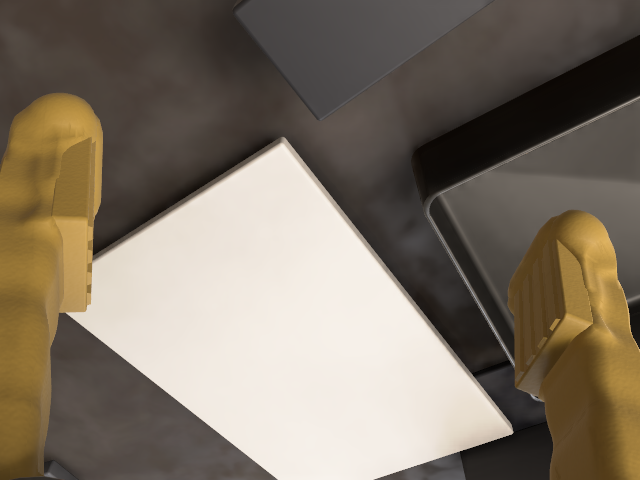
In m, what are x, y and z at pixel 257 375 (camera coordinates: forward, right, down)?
(0.412, -0.045, 0.098)

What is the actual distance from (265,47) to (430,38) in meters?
0.062

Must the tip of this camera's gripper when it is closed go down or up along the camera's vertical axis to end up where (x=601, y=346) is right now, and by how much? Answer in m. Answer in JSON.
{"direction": "down", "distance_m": 0.027}

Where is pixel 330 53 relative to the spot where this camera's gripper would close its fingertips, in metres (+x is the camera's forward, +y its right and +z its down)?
(0.081, 0.003, -0.063)

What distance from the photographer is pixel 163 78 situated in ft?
0.982

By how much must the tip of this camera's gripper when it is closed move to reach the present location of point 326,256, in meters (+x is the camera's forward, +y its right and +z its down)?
(0.208, 0.003, 0.018)

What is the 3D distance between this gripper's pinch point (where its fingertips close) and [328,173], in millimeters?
198

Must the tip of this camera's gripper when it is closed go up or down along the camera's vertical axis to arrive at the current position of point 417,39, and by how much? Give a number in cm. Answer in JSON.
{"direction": "up", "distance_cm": 6.7}

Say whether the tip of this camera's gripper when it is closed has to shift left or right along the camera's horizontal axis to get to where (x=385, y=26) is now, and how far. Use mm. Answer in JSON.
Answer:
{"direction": "right", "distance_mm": 23}

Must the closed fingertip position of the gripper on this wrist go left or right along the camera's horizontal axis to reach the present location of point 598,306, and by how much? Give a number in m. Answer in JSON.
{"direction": "right", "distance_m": 0.053}

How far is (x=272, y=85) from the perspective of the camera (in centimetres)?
30.1

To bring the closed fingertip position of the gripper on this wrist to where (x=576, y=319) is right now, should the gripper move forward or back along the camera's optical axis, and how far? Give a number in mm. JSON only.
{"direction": "back", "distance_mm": 31}

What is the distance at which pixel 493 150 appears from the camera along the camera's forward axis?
0.274m

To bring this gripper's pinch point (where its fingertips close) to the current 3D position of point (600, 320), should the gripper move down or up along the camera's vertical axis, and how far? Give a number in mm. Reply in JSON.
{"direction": "down", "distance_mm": 23}

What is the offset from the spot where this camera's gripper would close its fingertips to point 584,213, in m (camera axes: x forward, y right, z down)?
(-0.006, 0.059, 0.002)

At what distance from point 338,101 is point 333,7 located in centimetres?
3.6

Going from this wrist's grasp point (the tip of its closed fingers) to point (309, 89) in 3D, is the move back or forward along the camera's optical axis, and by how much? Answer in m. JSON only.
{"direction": "forward", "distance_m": 0.089}

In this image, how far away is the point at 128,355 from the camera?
15.98 inches

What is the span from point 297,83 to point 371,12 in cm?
3.8

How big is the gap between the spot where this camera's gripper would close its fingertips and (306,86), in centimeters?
10.3
